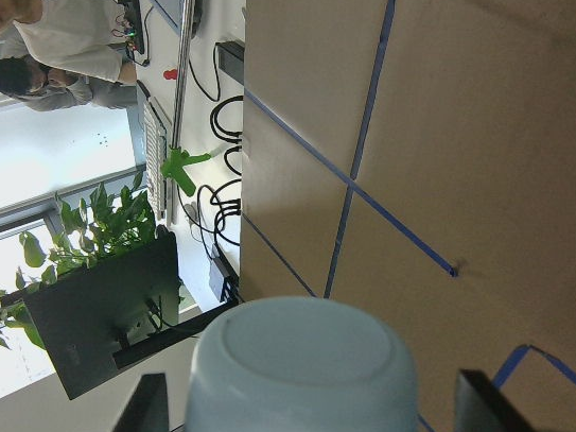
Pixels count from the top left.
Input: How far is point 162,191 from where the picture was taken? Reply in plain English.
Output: That's 140.1 cm.
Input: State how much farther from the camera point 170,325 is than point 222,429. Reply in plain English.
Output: 114.3 cm behind.
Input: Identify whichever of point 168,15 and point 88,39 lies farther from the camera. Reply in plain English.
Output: Point 88,39 sits farther back.
